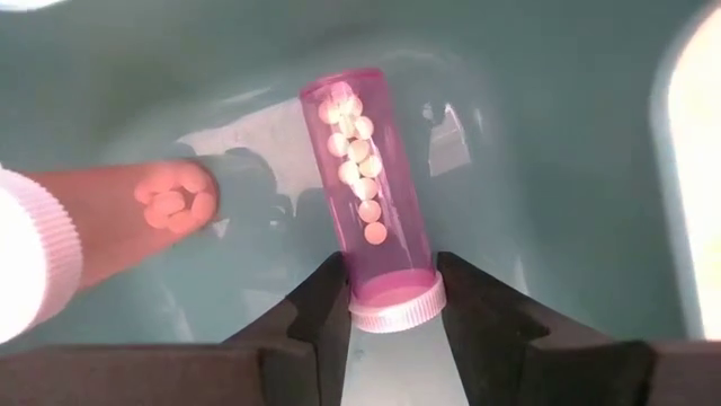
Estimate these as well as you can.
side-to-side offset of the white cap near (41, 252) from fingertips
Left 5.5 cm
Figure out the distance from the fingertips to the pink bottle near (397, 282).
1.6 cm
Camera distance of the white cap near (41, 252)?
5.0 cm
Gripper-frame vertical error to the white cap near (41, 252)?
Up 3.2 cm
